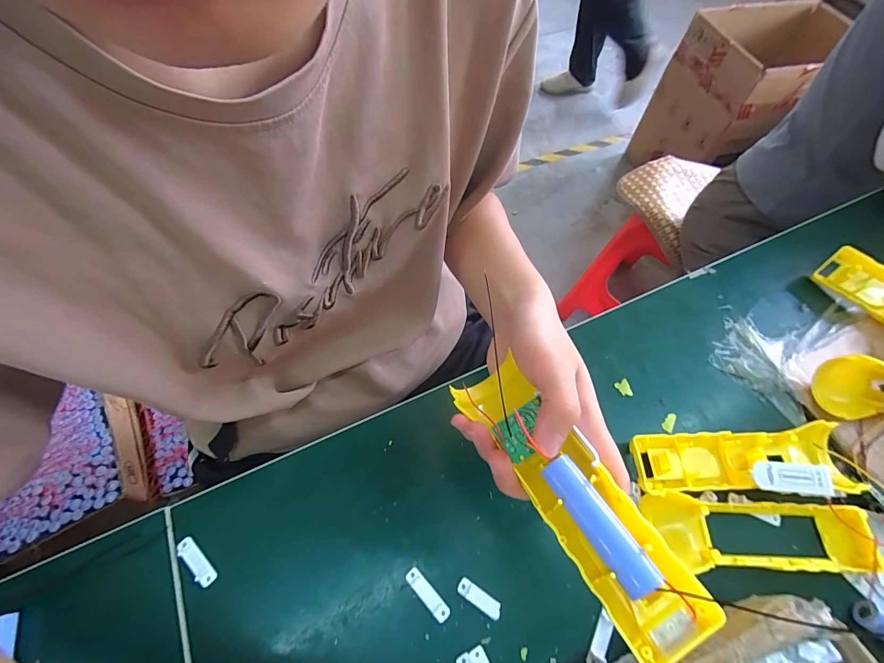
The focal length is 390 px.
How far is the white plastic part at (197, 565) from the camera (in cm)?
27.2
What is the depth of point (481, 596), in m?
0.265
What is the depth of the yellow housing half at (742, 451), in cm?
30.5
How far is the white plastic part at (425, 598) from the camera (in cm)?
26.7
